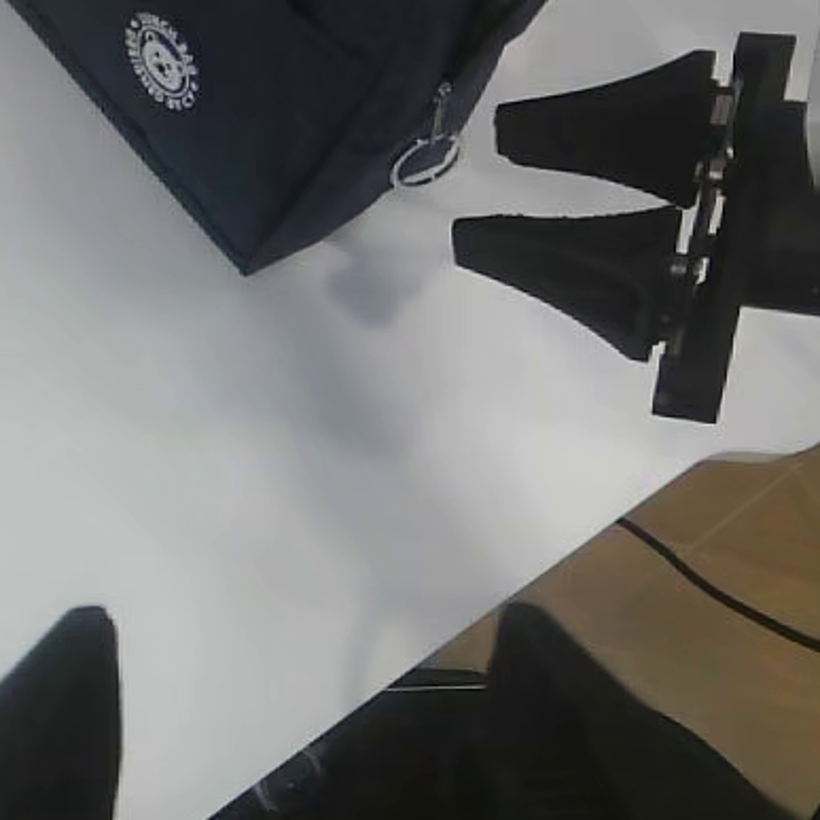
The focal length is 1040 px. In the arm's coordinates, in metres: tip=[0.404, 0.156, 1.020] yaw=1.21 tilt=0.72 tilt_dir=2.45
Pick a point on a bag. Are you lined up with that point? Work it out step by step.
Bag: pixel (289, 73)
Going straight down, the gripper lands at: (86, 715)
Error right in the image ≈ 0.040 m
Error up in the image ≈ 0.195 m
Image right, in the arm's axes = (cos(yaw), sin(yaw)) = (cos(1.21), sin(1.21)) = (0.353, 0.936)
Image up, in the arm's axes = (-sin(yaw), cos(yaw)) = (-0.936, 0.353)
Move = error right * image right + error up * image up = 0.040 * (0.353, 0.936) + 0.195 * (-0.936, 0.353) = (-0.168, 0.106) m
Target = tip + move = (0.404, 0.156) + (-0.168, 0.106) = (0.236, 0.262) m
Length of the move = sqrt((-0.168)^2 + 0.106^2) = 0.199 m
Lined up (within 0.02 m)? 0.199 >= 0.02, so no
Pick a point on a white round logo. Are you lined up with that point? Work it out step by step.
White round logo: pixel (155, 47)
Going straight down, the gripper lands at: (86, 715)
Error right in the image ≈ 0.003 m
Error up in the image ≈ 0.224 m
Image right, in the arm's axes = (cos(yaw), sin(yaw)) = (cos(1.21), sin(1.21)) = (0.353, 0.936)
Image up, in the arm's axes = (-sin(yaw), cos(yaw)) = (-0.936, 0.353)
Move = error right * image right + error up * image up = 0.003 * (0.353, 0.936) + 0.224 * (-0.936, 0.353) = (-0.209, 0.082) m
Target = tip + move = (0.404, 0.156) + (-0.209, 0.082) = (0.195, 0.238) m
Length of the move = sqrt((-0.209)^2 + 0.082^2) = 0.225 m
Lined up (within 0.02 m)? 0.225 >= 0.02, so no
